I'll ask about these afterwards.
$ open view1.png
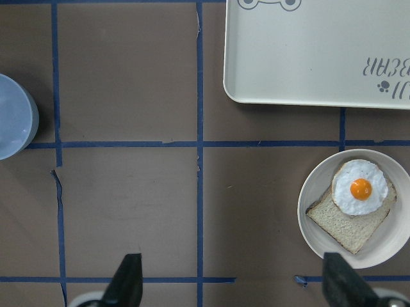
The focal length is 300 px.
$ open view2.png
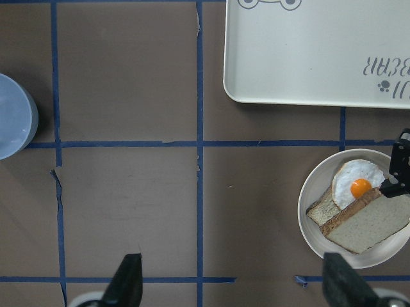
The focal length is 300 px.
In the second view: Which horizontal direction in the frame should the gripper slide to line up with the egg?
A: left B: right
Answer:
B
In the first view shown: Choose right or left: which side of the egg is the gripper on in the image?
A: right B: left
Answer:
B
